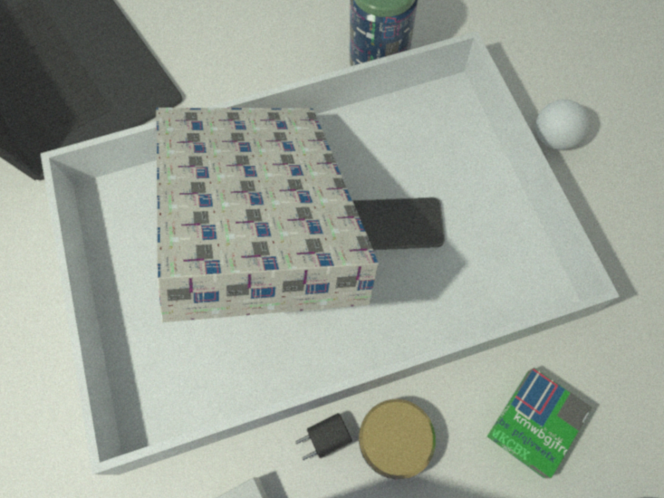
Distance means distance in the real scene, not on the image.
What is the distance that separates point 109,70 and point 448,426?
2.263 feet

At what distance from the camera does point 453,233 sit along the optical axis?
0.772 meters

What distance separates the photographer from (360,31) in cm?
77.5

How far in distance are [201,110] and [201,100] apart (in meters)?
0.134

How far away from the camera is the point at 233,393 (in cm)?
70.2

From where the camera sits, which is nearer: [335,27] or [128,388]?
[128,388]

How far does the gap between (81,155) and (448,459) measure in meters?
0.590

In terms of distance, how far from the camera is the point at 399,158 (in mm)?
814

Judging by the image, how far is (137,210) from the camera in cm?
79.4

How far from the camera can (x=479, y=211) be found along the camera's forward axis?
0.783 metres

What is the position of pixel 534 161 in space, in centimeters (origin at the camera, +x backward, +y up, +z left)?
(-73.8, 11.0, -25.6)

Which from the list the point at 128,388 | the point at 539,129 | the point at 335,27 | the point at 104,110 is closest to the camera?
the point at 128,388

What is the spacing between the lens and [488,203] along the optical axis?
0.787 metres

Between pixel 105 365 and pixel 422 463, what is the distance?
393 millimetres

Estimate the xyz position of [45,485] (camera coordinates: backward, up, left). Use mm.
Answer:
(-672, -270, 326)

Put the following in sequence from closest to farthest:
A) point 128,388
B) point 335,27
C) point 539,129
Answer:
point 128,388, point 539,129, point 335,27

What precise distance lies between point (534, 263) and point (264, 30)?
1.746 ft

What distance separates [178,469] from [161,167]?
34.3cm

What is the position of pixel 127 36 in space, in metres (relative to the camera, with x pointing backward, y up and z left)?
(-0.892, 0.324, 0.312)

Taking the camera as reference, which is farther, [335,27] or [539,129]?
[335,27]

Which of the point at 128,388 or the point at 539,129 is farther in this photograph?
the point at 539,129

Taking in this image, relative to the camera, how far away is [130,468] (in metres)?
0.657

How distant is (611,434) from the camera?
0.679 m
